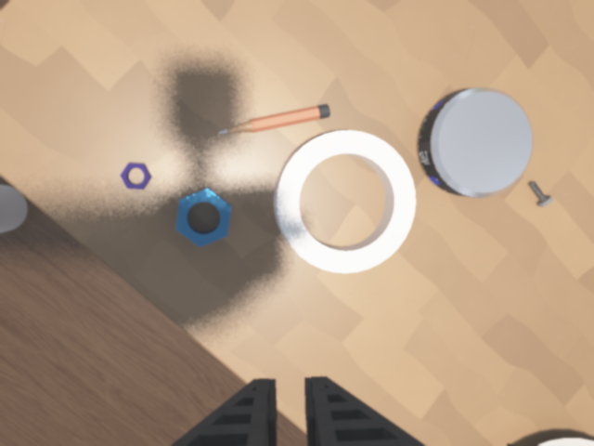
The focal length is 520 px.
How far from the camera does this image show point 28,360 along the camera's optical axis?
3.445 ft

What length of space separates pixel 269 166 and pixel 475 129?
161 mm

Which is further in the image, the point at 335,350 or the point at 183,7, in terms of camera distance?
the point at 335,350

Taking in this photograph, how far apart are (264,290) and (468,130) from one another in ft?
0.663

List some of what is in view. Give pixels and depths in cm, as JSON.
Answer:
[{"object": "pencil", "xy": [281, 120], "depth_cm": 40.0}, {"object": "nut", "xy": [196, 233], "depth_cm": 38.9}, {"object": "can", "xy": [476, 143], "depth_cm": 39.9}, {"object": "bolt", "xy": [540, 194], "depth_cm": 44.1}]

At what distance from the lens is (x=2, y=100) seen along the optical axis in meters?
0.379

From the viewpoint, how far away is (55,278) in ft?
3.422

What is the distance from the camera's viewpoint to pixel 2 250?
3.357 feet

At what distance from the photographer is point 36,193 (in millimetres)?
389

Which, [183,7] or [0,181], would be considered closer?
[183,7]

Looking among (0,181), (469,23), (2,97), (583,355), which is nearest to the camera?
(2,97)

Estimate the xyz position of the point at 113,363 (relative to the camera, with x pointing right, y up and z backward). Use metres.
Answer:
(-0.378, -0.290, -1.076)

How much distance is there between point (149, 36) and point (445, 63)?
0.234 m

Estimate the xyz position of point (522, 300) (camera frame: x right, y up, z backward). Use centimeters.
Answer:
(19.8, -6.8, -45.6)

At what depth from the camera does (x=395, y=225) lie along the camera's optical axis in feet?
1.337

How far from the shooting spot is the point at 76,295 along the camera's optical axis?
3.451ft

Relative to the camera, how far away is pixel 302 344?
1.411 ft

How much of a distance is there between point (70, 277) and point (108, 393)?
254 millimetres
